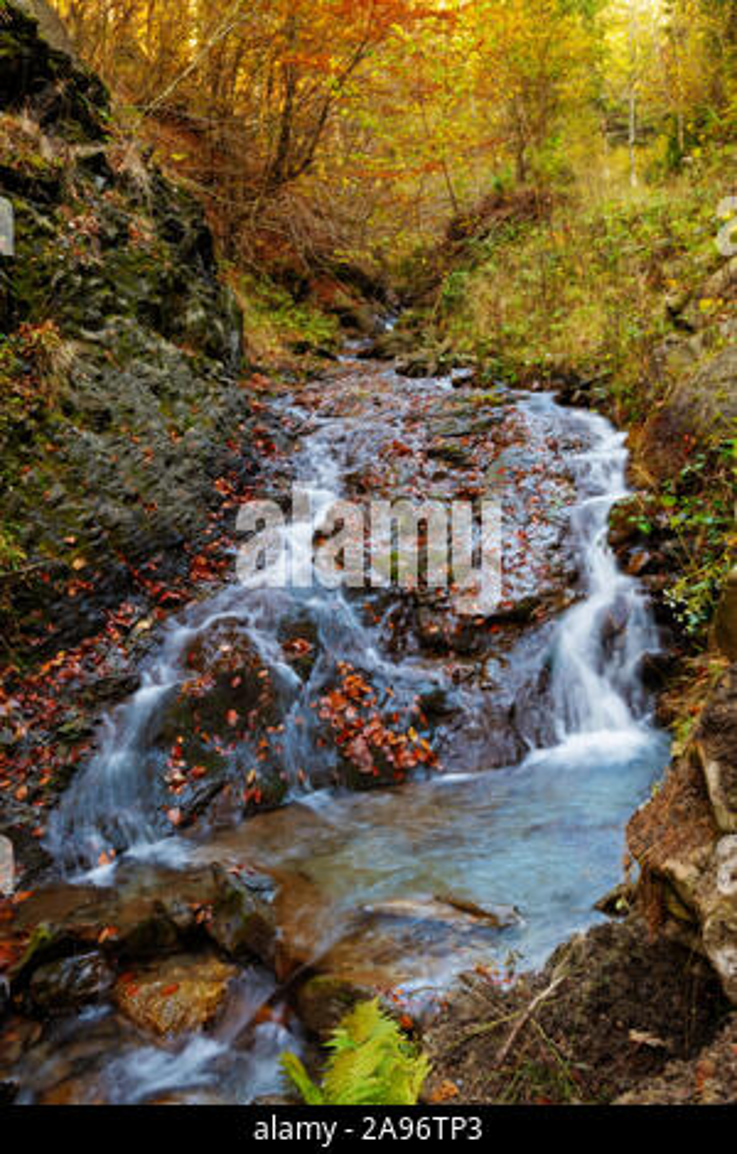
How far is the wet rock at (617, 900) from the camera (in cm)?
334.6
